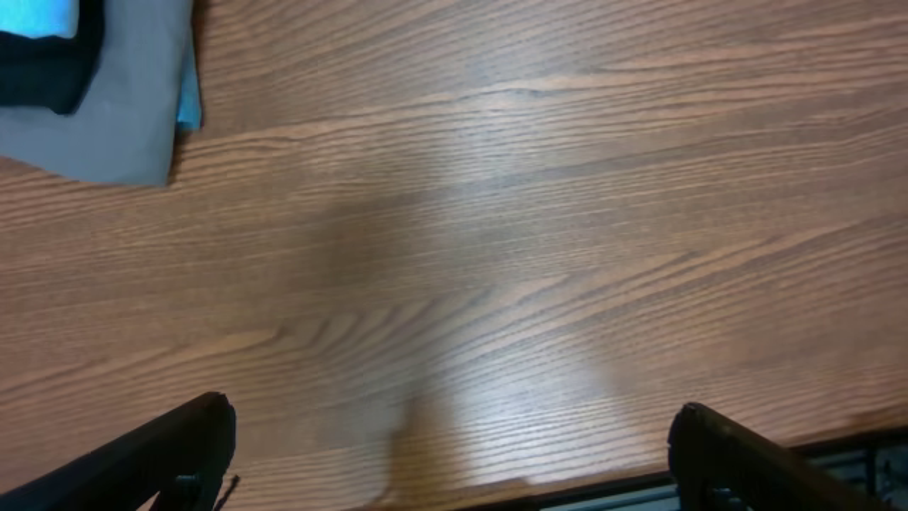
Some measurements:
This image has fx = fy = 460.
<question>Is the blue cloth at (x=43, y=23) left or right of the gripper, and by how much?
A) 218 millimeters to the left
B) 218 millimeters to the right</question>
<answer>A)</answer>
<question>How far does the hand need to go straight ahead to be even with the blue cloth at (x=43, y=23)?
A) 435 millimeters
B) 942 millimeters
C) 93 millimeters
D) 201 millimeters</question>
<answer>D)</answer>
